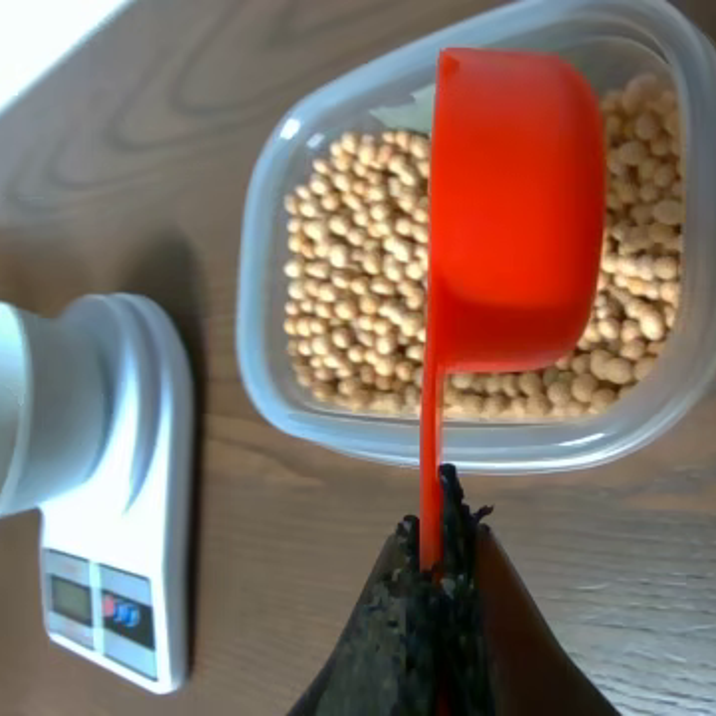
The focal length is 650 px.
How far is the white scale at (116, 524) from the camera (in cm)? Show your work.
Real span ≈ 21.8 cm
Opposite edges: (112, 670), (120, 294)
Span in pixels = √((120 − 112)² + (670 − 294)²) = 376 px
Depth = focal length × real span / span in pixels = 650 × 21.8 / 376 = 37.7 cm
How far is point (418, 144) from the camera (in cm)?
20.8
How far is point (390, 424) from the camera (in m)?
0.190
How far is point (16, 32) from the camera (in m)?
0.530
